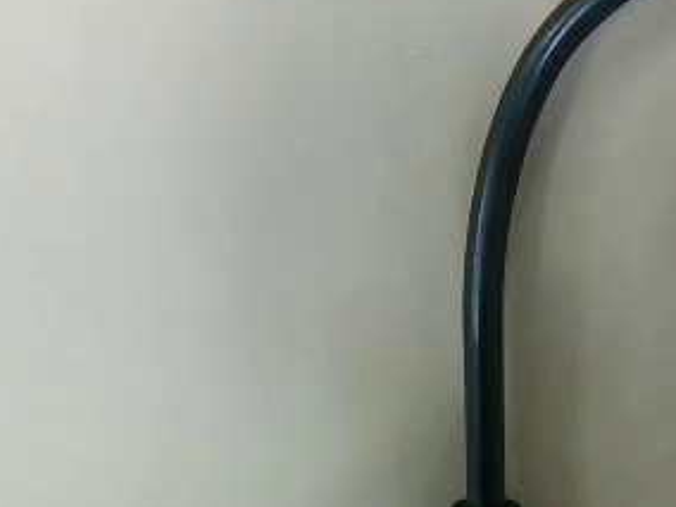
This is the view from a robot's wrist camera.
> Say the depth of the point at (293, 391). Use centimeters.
15.1 centimeters
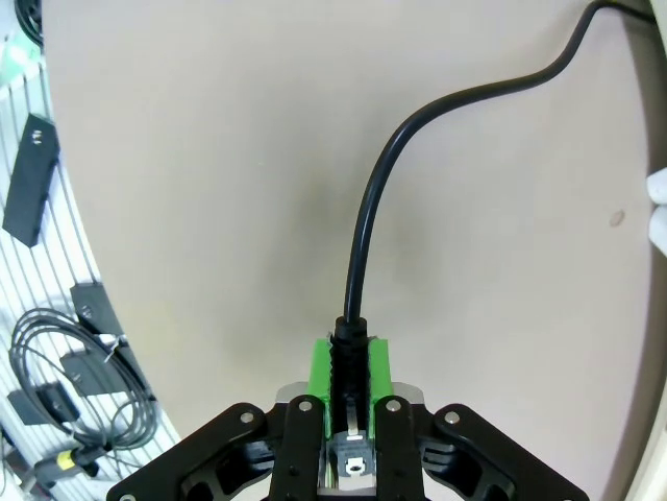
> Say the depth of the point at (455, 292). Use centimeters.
22.6 centimeters
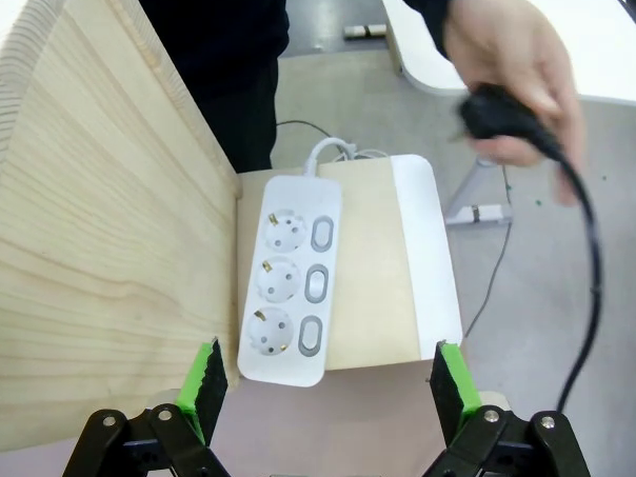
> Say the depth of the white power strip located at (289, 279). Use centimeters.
30.8 centimeters
